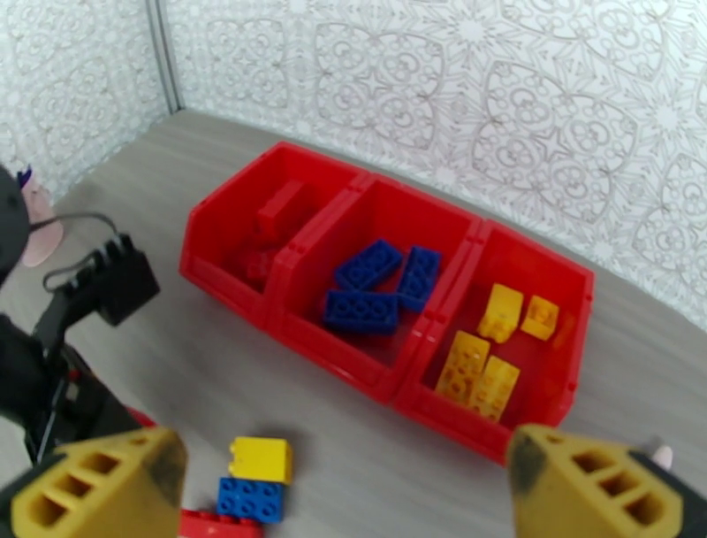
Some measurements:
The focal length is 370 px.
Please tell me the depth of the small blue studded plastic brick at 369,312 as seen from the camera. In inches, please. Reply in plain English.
The small blue studded plastic brick at 369,312 is at a depth of 12.9 in.

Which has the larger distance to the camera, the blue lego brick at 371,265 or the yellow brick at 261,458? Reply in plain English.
When the blue lego brick at 371,265 and the yellow brick at 261,458 are compared by camera distance, the farther is the blue lego brick.

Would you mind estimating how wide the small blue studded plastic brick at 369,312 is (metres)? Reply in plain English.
The true width of the small blue studded plastic brick at 369,312 is 0.037 m.

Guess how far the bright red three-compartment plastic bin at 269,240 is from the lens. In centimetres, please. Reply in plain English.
The distance from the camera to the bright red three-compartment plastic bin at 269,240 is 37.8 cm.

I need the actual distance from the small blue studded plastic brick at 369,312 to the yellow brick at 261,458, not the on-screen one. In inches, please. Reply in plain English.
The vector from the small blue studded plastic brick at 369,312 to the yellow brick at 261,458 has a length of 6.2 in.

